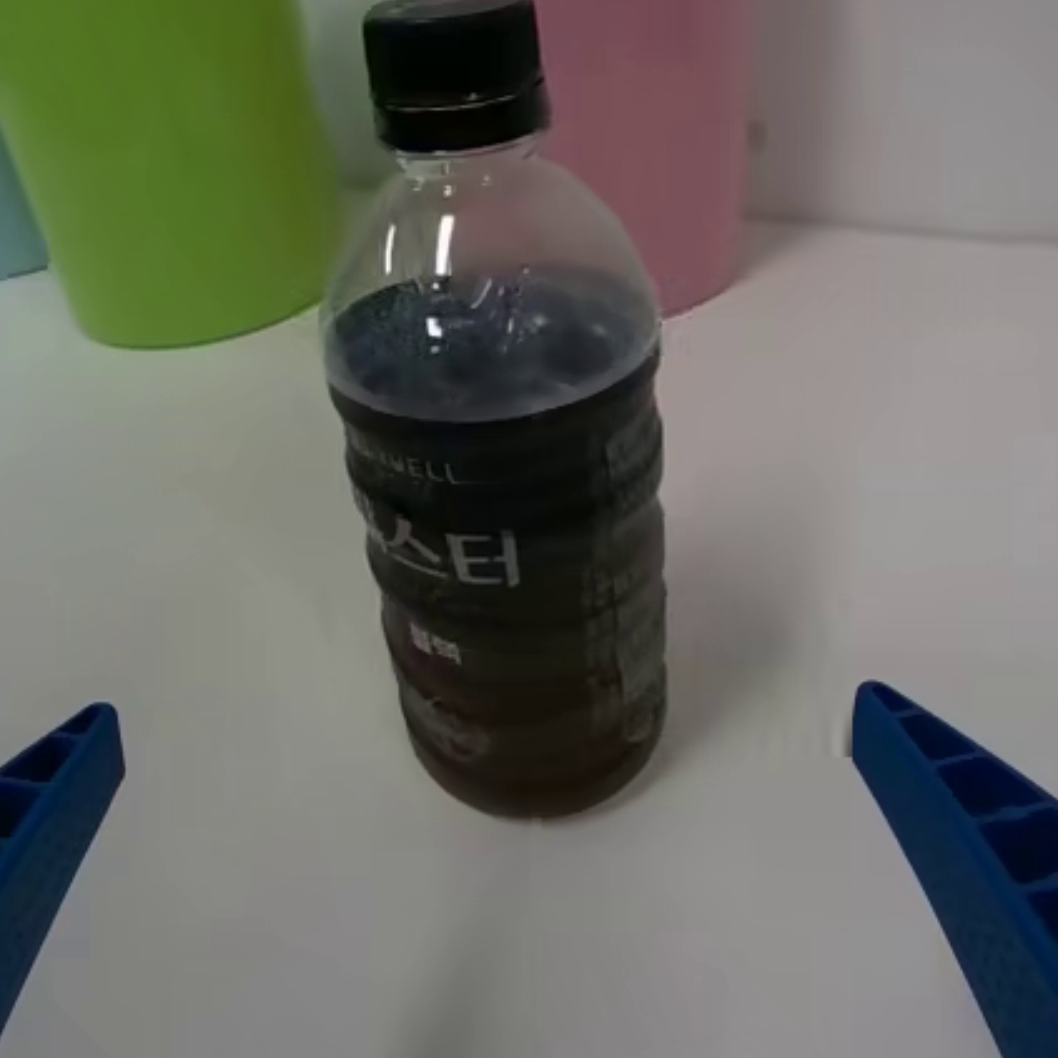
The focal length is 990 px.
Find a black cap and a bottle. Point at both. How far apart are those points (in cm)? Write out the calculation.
Black cap: pixel (472, 66), depth: about 16.0 cm
Bottle: pixel (490, 362), depth: about 17.3 cm
Difference across the image: about 4.7 cm
Depth difference = 17.3 - 16.0 = 1.3 cm
Total distance = sqrt(difference across the image^2 + depth difference^2) = sqrt(4.7^2 + 1.3^2) = 4.9 cm
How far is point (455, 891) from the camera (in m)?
0.226
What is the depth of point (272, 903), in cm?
22.7
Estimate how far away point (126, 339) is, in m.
0.483
